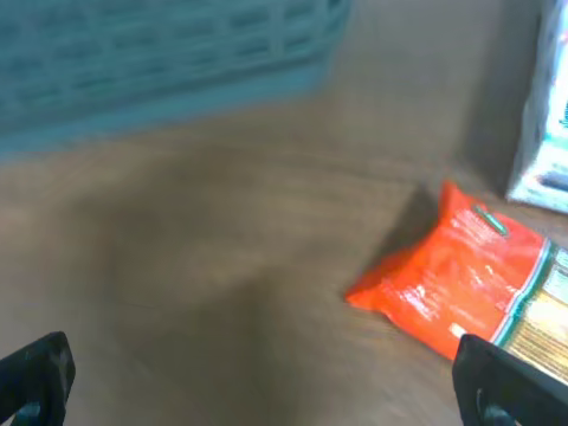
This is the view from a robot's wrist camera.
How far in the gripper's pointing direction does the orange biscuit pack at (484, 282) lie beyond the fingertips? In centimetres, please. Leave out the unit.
7.8
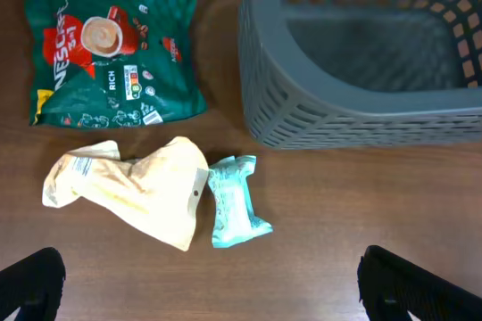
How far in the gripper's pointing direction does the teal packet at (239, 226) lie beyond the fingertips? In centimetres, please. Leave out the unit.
23.0
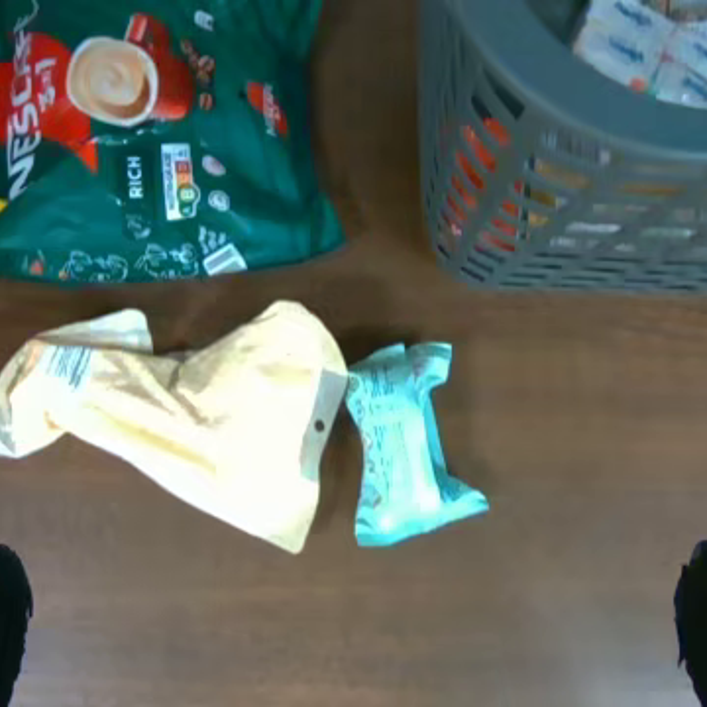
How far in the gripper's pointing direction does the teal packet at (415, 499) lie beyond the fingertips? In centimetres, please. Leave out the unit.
23.0
